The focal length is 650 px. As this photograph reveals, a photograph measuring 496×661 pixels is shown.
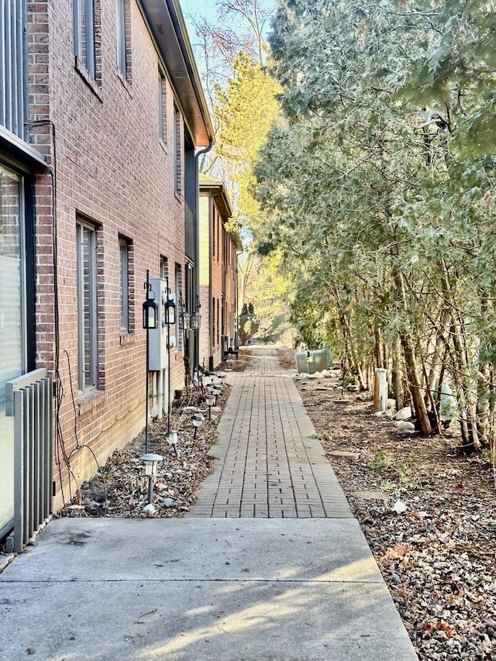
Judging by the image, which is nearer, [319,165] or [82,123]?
[82,123]

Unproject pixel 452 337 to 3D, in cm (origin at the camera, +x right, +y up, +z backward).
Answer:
(250, -9, -789)

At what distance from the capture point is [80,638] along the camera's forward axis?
317cm

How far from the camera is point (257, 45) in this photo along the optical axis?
2539 cm

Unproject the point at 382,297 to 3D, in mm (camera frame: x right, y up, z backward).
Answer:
(1956, 485, -9398)

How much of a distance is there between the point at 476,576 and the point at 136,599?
7.06 ft

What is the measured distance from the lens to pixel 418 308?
7.87 metres

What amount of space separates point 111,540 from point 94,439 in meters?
1.90

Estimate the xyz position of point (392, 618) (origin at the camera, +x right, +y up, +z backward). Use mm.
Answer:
(764, -1524, -3416)

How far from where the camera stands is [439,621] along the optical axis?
3.52 m

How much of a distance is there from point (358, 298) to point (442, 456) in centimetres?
435

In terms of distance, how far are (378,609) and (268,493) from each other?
2.58 metres

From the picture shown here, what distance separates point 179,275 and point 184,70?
13.7 ft

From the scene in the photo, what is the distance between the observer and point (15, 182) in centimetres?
468

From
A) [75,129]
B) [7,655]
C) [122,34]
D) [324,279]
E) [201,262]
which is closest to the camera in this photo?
[7,655]

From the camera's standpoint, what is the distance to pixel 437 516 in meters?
5.40

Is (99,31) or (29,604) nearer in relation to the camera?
(29,604)

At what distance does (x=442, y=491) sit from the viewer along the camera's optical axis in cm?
627

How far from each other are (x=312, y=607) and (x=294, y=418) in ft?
25.2

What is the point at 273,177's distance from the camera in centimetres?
1495

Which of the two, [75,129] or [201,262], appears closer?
[75,129]

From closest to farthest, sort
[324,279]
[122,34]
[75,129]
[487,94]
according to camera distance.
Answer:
[487,94]
[75,129]
[122,34]
[324,279]

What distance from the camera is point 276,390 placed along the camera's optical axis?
627 inches
